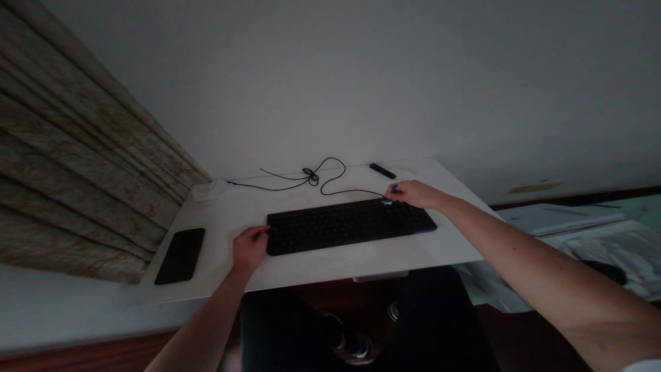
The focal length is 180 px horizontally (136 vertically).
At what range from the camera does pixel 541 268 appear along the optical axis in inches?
9.17

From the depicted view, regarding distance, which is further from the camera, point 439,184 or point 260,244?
point 439,184

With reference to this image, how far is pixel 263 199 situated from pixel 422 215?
1.470ft

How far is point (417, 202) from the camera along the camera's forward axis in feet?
1.293

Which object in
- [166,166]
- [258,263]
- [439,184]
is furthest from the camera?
[439,184]

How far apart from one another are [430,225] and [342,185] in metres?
0.281

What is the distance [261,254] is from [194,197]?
1.204 ft

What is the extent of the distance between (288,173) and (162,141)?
0.351m

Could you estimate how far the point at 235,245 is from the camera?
0.389 meters

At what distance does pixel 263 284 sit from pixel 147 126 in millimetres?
533

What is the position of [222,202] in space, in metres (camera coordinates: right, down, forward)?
(-0.329, 0.066, 0.543)

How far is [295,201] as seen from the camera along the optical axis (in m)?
0.545

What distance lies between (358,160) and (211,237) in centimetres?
54.5

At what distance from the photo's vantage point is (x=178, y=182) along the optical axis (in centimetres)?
54.1

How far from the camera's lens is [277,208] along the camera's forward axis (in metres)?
0.525

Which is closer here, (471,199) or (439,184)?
(471,199)

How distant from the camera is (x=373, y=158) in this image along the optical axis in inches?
26.49

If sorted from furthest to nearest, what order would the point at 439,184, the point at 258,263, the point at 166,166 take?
the point at 439,184 → the point at 166,166 → the point at 258,263

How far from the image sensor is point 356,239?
0.445 m

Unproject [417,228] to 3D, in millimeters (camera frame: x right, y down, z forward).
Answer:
(213, 140, 463)

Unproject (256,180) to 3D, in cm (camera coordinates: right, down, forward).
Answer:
(-25.3, -2.4, 61.4)

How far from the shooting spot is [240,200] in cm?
54.7
